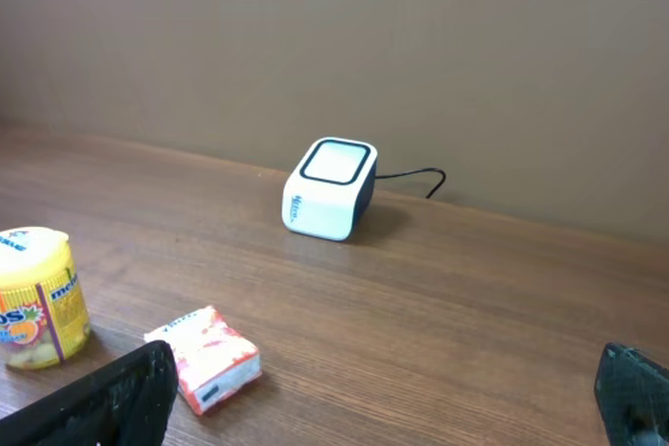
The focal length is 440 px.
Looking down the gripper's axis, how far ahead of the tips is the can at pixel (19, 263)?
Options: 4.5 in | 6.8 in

6.8 in

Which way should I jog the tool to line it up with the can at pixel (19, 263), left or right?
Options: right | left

left

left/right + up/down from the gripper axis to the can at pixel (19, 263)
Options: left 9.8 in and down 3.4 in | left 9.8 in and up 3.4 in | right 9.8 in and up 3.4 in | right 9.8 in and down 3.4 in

left 9.8 in and down 3.4 in

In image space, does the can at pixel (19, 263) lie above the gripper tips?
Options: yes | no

yes

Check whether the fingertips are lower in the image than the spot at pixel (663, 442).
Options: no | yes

no

